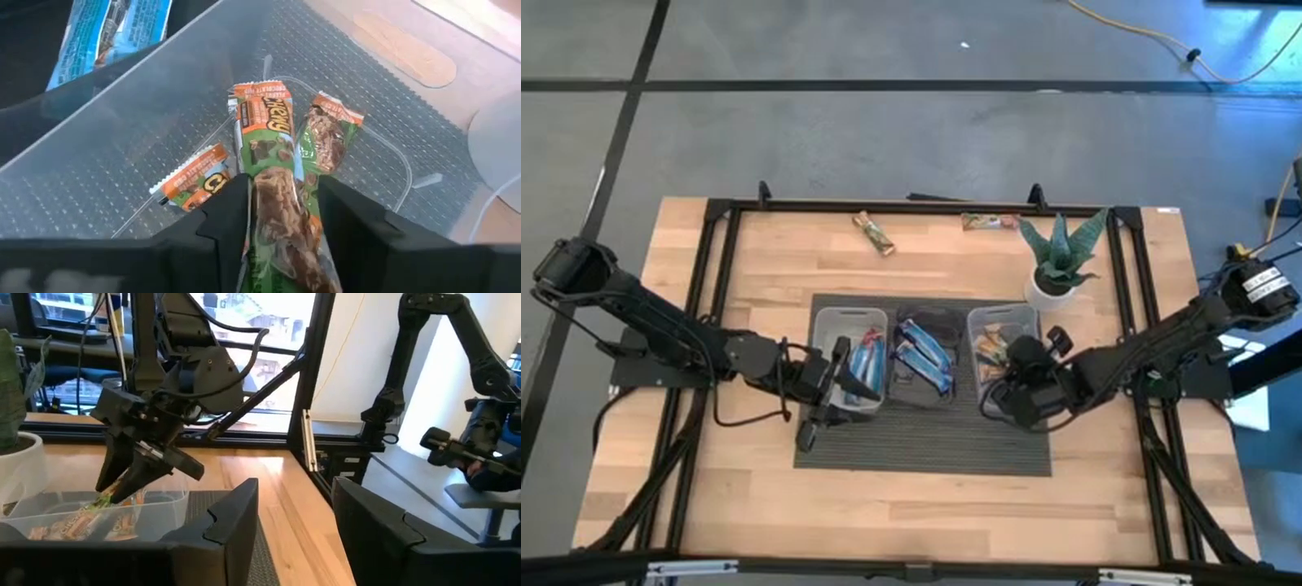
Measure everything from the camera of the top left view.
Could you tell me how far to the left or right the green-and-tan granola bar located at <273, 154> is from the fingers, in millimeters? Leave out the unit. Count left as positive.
5
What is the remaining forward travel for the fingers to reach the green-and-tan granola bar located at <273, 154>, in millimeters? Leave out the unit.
7
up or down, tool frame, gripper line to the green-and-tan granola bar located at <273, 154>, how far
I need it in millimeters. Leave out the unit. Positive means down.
-13
